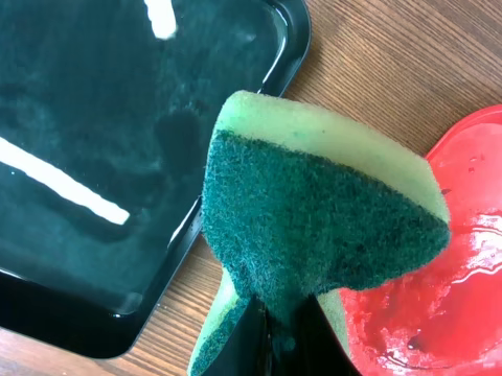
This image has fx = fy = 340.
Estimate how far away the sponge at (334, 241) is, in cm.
8.2
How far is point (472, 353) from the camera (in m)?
0.31
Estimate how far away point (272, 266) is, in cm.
7.8
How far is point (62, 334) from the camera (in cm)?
23.9
